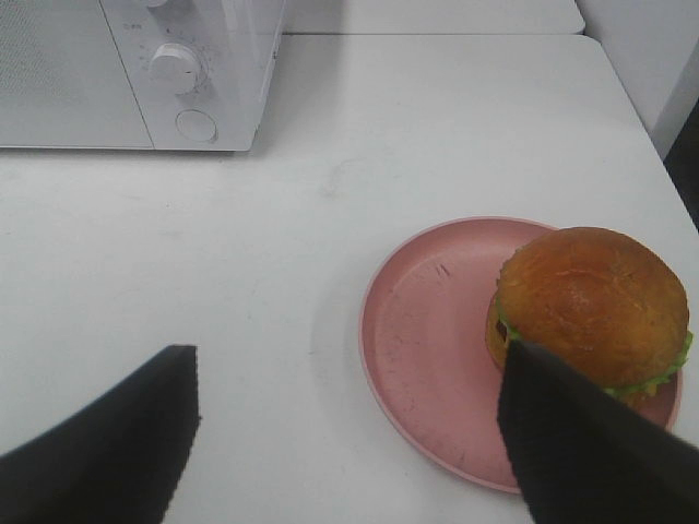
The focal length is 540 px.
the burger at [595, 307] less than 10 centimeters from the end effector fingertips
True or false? False
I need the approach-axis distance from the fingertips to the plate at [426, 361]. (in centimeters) 22.6 centimeters forward.
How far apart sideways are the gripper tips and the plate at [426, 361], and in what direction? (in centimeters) Should be 5.9 centimeters right.
